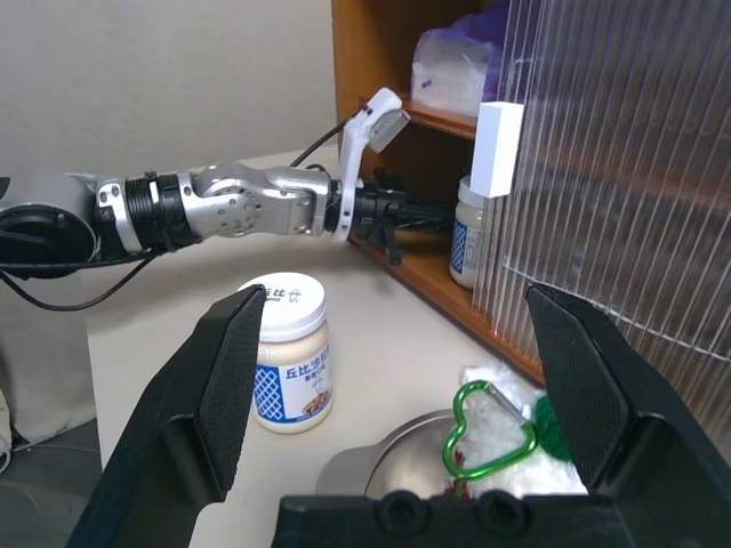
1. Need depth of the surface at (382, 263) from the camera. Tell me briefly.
Maybe 47.0 centimetres.
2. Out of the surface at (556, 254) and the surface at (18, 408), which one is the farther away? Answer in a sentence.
The surface at (18, 408) is further away.
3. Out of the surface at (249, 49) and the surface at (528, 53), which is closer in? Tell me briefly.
Looks like the surface at (528, 53).
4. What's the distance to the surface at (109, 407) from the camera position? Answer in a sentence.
The surface at (109, 407) sits about 30.7 centimetres away.
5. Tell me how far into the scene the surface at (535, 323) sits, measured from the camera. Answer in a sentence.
Its depth is about 10.7 centimetres.
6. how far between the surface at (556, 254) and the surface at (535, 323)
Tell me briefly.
Approximately 19.3 centimetres.
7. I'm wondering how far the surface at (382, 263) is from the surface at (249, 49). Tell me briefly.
Estimated: 55.8 centimetres.
